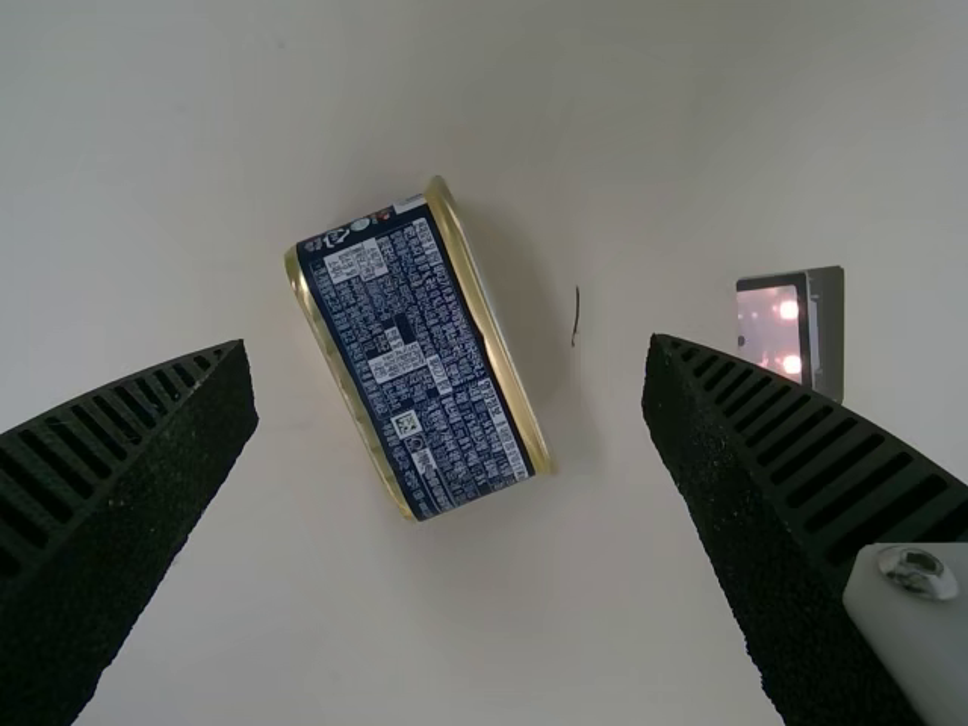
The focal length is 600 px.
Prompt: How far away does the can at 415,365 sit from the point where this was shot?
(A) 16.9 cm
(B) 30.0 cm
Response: A

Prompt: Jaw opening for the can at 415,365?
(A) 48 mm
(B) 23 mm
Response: A

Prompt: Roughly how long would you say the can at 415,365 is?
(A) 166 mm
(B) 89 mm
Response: B

